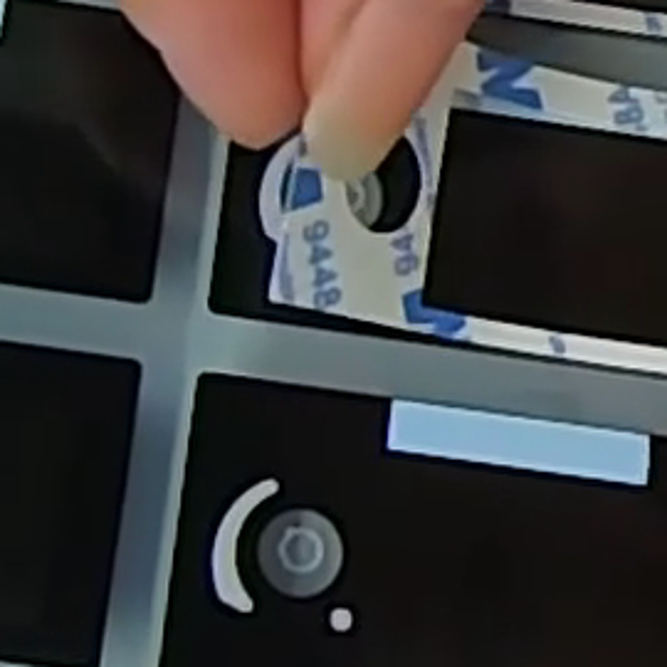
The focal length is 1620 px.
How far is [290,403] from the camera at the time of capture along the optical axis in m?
0.150

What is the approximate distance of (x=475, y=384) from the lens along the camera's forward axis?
153 millimetres

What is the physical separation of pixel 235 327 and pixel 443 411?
21 mm

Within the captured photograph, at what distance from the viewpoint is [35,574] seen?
0.477ft

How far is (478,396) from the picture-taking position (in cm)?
15.2

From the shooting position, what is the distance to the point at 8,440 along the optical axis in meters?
0.146

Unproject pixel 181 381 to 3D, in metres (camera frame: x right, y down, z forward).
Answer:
(-0.014, 0.004, 0.149)

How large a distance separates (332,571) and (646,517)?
0.029 metres

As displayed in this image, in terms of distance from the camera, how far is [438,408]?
152mm

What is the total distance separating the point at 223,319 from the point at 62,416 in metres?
0.017

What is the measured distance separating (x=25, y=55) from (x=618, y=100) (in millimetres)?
57

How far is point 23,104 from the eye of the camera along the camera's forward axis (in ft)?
0.491

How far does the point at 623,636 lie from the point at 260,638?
3.3 cm

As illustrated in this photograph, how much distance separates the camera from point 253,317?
151 millimetres

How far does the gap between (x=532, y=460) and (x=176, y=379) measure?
0.033 meters

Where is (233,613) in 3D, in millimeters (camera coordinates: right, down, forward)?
(-9, 25, 146)

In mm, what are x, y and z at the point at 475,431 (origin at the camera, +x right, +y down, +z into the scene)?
(13, 9, 152)

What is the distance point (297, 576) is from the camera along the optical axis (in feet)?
0.486
